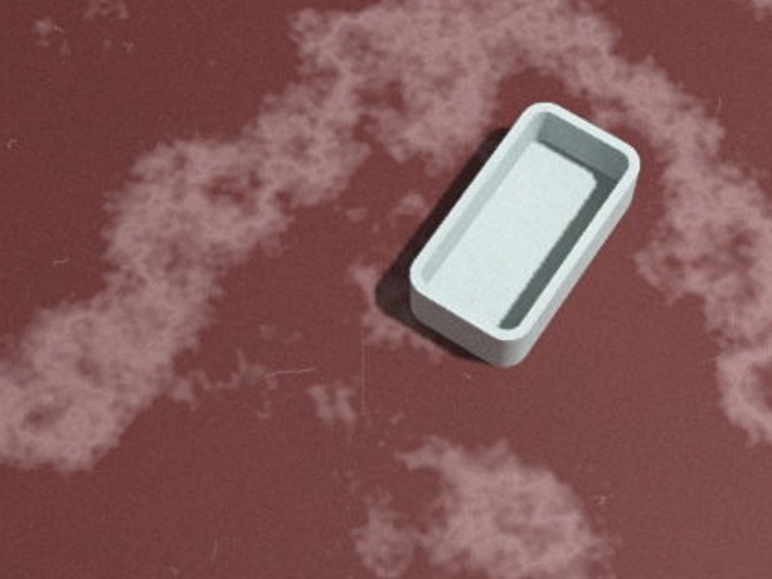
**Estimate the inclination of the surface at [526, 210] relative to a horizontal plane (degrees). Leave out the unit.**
0

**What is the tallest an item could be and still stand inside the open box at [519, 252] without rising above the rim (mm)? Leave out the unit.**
20

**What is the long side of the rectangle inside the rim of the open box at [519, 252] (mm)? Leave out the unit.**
83

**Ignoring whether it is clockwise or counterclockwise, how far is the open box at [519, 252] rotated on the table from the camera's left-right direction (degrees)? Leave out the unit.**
56

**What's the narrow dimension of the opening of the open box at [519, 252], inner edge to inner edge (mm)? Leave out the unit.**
40

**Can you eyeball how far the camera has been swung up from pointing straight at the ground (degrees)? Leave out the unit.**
25

